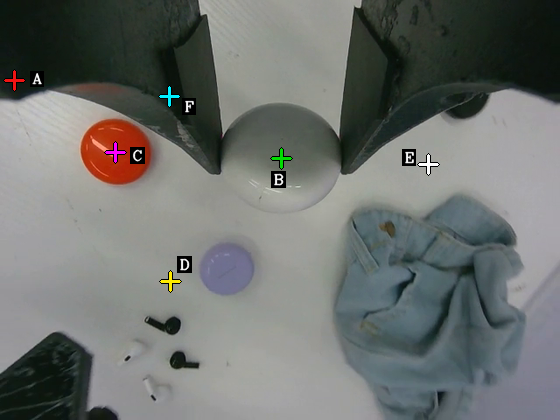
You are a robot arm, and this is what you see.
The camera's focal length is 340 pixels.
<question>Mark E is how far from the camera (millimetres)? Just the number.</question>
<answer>354</answer>
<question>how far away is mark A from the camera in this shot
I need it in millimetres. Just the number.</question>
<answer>37</answer>
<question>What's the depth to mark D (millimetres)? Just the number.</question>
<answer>312</answer>
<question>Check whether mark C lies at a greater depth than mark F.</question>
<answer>yep</answer>
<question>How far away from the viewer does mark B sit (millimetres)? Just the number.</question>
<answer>131</answer>
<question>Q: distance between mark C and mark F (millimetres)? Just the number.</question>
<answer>196</answer>
